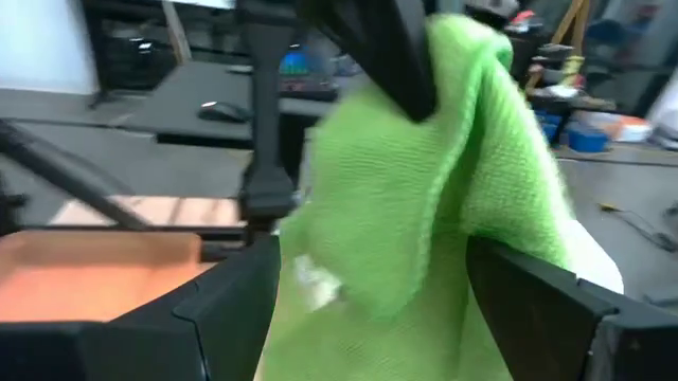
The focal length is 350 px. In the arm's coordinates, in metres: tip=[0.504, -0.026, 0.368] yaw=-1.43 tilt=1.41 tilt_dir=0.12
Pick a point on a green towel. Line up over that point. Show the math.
Green towel: at (434, 181)
Spot straight below the gripper: (373, 271)
Offset right in the image ≈ 0.012 m
Offset up in the image ≈ 0.005 m
Image right, in the arm's axes = (cos(yaw), sin(yaw)) = (cos(-1.43), sin(-1.43)) = (0.140, -0.990)
Image up, in the arm's axes = (-sin(yaw), cos(yaw)) = (0.990, 0.140)
Move = offset right × image right + offset up × image up = 0.012 × (0.140, -0.990) + 0.005 × (0.990, 0.140) = (0.007, -0.011) m
Goal = tip + move = (0.504, -0.026) + (0.007, -0.011) = (0.511, -0.037) m
Length of the move = √(0.007² + (-0.011)²) = 0.013 m
Lined up before moving (within 0.02 m)? 0.013 < 0.02, so yes
